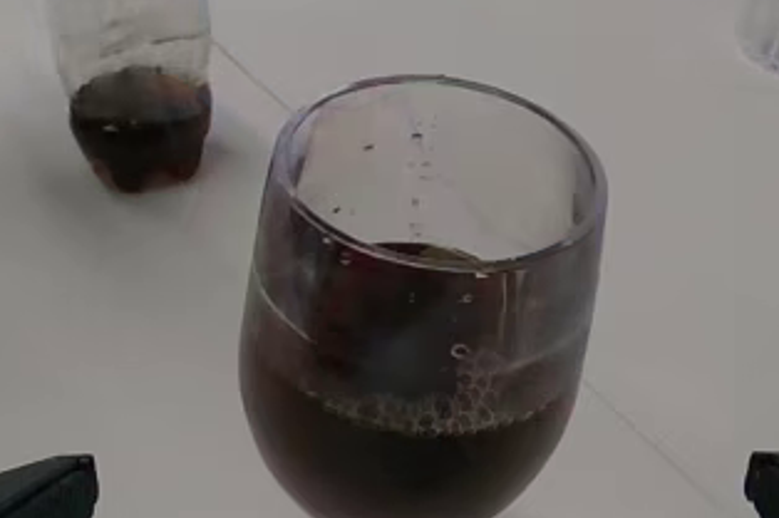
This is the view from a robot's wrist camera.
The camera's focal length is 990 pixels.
The vertical direction in the picture that takes the drink to the bottle is up.
To reach the horizontal middle of the picture, the drink must slide right.
